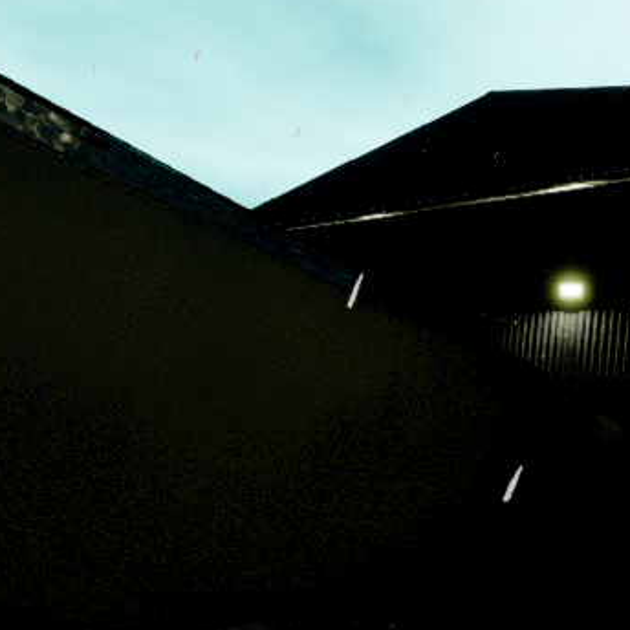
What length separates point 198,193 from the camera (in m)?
4.09

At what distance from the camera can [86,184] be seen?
11.7 ft

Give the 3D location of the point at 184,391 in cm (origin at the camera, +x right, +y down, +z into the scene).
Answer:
(-79, 51, 389)

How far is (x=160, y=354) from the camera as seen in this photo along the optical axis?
12.4ft

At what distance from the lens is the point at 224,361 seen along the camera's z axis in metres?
4.11

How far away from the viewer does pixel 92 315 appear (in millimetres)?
3531

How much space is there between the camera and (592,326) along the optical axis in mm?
11538

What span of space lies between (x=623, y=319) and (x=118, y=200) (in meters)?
10.5

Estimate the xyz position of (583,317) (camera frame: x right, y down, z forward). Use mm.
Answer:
(5693, 71, 11719)

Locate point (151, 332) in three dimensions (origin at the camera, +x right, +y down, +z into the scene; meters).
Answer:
(-0.94, 0.14, 3.76)

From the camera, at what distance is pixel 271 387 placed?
438 cm

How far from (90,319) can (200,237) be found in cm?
89

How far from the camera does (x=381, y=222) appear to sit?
16312 millimetres

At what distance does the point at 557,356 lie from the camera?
11.9m

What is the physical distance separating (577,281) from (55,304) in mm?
11069
